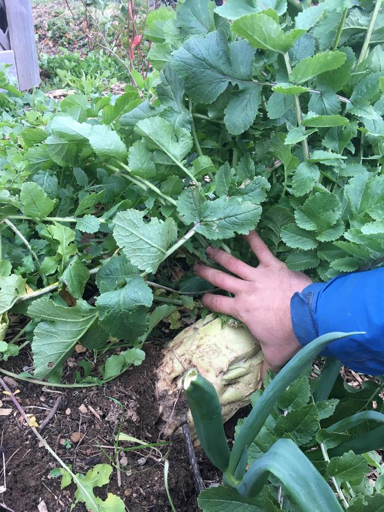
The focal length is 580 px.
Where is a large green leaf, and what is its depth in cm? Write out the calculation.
Pixel: (290, 478)
Endpoints: (255, 461), (342, 508)
Span in pixels = sqrt((342 - 255)**2 + (508 - 461)**2) = 99 px
Physical span ~ 11.6 cm
Depth = focal length * physical span / span in pixels = 580 * 11.6 / 99 = 68.0 cm
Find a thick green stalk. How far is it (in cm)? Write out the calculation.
Pixel: (275, 394)
Endpoints: (228, 472), (329, 332)
Span in pixels = sqrt((329 - 228)**2 + (472 - 332)**2) = 173 px
Physical span ~ 22.0 cm
Depth = focal length * physical span / span in pixels = 580 * 22.0 / 173 = 73.8 cm
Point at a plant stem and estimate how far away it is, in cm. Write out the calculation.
Pixel: (298, 112)
Endpoints: (286, 53), (307, 158)
Span in pixels = sqrt((307 - 286)**2 + (158 - 53)**2) = 107 px
Physical span ~ 17.0 cm
Depth = focal length * physical span / span in pixels = 580 * 17.0 / 107 = 92.1 cm
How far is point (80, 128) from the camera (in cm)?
96.8
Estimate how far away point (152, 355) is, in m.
1.09
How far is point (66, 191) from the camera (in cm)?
109.7
